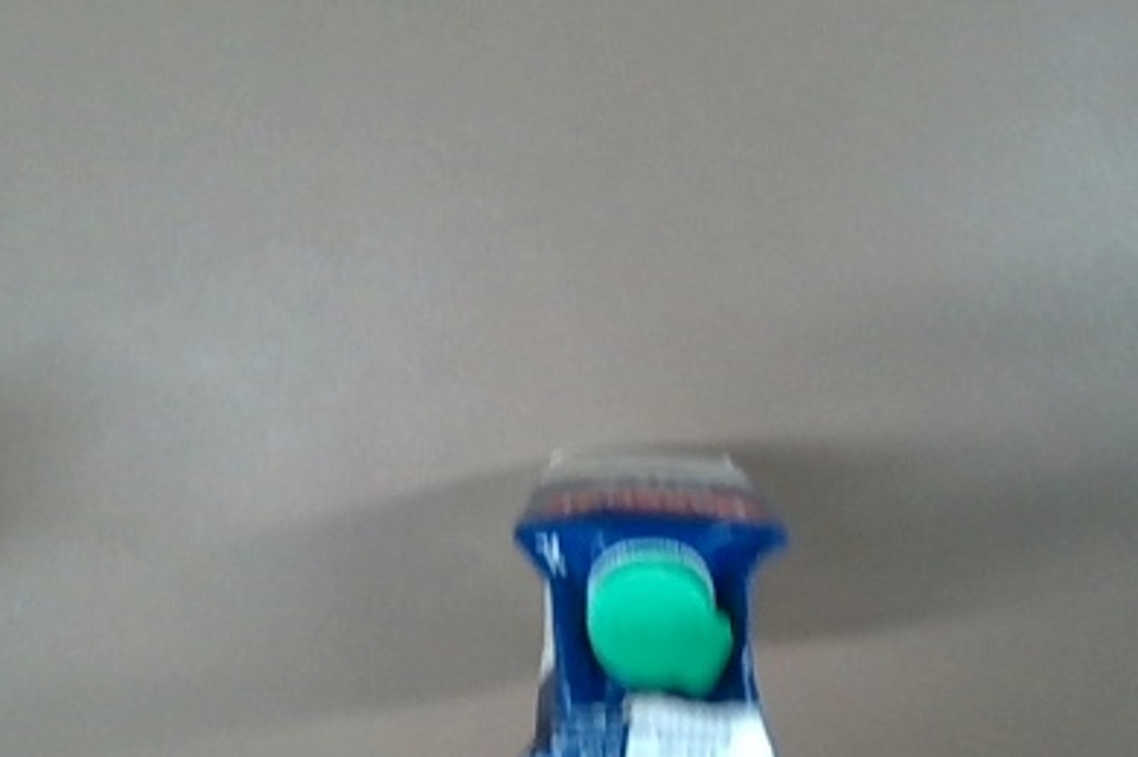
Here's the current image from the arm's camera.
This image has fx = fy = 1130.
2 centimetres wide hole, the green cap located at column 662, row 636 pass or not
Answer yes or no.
no

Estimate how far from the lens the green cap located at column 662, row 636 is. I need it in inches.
10.8 inches

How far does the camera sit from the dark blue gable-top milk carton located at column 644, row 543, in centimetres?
27.7 centimetres

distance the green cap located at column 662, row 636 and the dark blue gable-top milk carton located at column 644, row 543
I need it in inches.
0.9 inches

